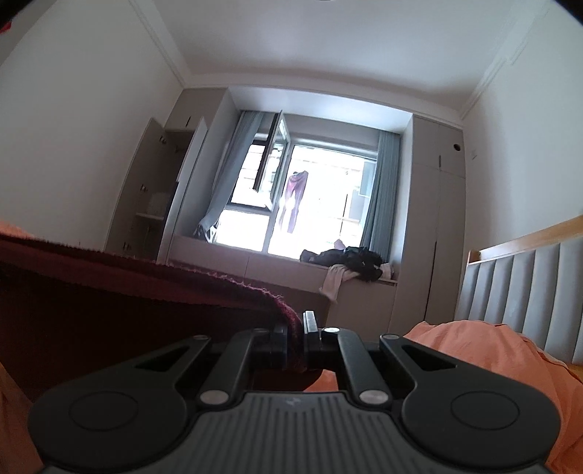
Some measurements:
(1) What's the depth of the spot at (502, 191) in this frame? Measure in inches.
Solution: 58.5 in
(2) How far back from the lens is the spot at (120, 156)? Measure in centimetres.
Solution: 201.5 cm
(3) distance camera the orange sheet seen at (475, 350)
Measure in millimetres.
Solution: 467 mm
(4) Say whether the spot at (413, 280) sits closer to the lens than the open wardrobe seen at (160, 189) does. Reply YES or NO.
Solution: YES
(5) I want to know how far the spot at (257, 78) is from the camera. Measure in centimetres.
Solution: 250.4 cm
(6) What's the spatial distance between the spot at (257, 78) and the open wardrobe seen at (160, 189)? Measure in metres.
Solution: 1.567 m
